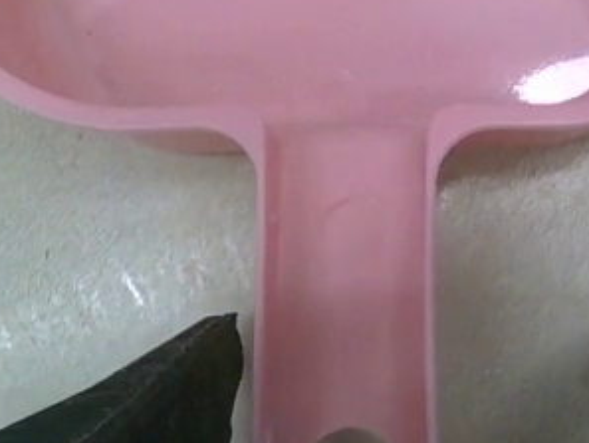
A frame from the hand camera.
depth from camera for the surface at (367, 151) about 135 millimeters
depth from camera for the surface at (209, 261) about 164 millimeters
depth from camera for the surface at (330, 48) about 162 millimeters
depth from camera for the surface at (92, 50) about 170 millimeters
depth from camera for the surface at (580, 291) about 153 millimeters
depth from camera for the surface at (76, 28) about 171 millimeters
